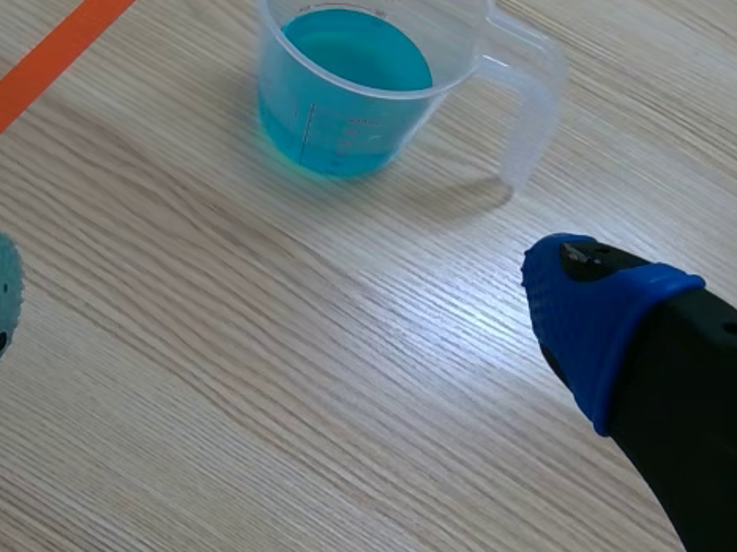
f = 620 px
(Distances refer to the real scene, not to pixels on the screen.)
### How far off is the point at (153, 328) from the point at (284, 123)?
10.4 centimetres

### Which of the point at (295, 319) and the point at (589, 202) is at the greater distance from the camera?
The point at (589, 202)

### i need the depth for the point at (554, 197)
31.8 centimetres

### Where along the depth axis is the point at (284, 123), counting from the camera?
26.2 centimetres

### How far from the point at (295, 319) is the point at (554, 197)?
14.7 centimetres

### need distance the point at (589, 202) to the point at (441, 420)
13.8 centimetres

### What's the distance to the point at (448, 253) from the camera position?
29.7 centimetres

